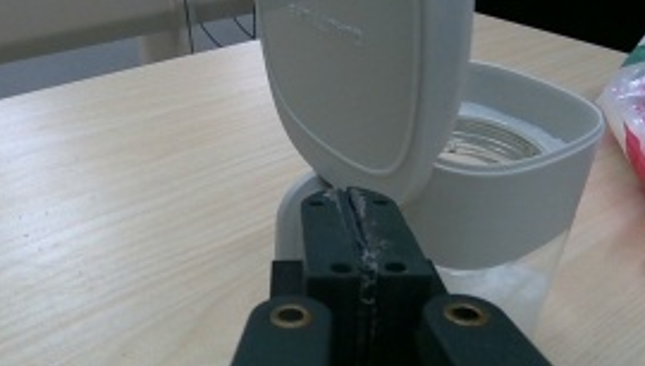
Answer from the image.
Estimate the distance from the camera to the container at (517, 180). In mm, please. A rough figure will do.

147

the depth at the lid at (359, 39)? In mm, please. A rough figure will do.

121

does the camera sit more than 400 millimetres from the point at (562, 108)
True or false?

false

